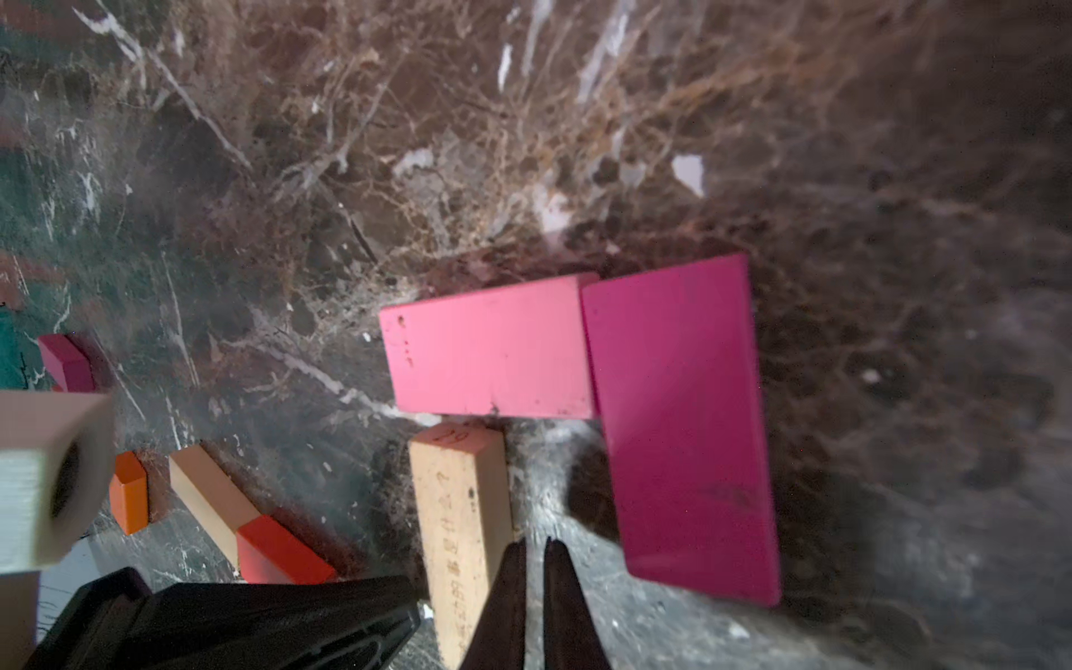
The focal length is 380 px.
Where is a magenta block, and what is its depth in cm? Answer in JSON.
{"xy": [685, 429], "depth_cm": 7.0}
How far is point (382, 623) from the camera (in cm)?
13.3
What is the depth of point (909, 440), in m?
0.066
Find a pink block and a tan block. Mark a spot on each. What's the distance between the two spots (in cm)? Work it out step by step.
Pink block: at (493, 348), depth ≈ 8.7 cm
Tan block: at (457, 521), depth ≈ 10.7 cm
Difference in the image plane ≈ 4.8 cm
Depth difference = 10.7 - 8.7 = 2.0 cm
Distance = √(difference in the image plane² + depth difference²) = √(4.8² + 2.0²) = 5.2 cm
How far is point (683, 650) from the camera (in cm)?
9.6
